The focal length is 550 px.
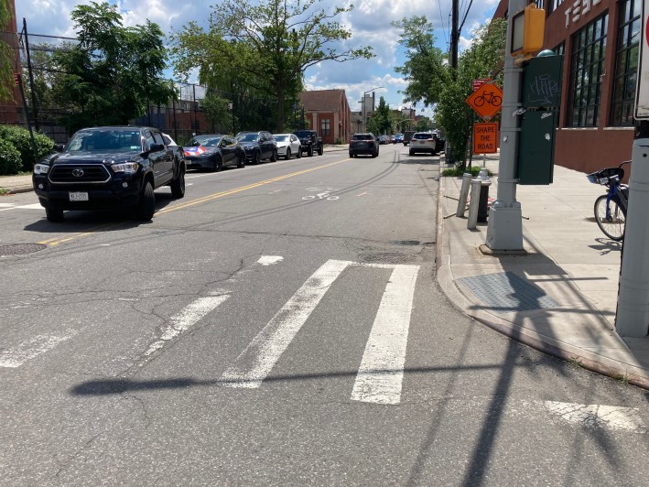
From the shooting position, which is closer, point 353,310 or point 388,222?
point 353,310

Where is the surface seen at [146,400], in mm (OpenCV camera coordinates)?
(-1187, 1049, 3706)

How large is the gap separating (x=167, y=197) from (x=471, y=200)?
26.7 ft

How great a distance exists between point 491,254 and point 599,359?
359 centimetres

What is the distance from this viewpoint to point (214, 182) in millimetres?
18894

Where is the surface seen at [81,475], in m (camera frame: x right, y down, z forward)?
(-1.27, 1.21, 2.89)

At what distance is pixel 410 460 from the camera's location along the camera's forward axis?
3.08m

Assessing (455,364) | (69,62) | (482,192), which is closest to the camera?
(455,364)

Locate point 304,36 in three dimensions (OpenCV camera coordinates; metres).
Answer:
(-1.75, -17.97, 48.03)

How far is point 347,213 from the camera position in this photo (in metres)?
12.2

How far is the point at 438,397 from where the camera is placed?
3822mm

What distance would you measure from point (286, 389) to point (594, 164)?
17602mm

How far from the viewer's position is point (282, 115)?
49.2 metres

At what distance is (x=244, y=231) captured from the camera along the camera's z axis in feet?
32.5

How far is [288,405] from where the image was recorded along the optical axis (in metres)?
3.68

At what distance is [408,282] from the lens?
271 inches

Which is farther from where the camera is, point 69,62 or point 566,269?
point 69,62

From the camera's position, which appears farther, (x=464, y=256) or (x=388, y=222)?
(x=388, y=222)

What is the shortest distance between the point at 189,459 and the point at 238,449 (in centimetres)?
27

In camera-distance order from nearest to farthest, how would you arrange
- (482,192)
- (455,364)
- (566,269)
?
(455,364) < (566,269) < (482,192)

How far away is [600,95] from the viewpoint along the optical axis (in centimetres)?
1863

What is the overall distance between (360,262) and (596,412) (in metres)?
4.47

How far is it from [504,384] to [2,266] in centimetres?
638
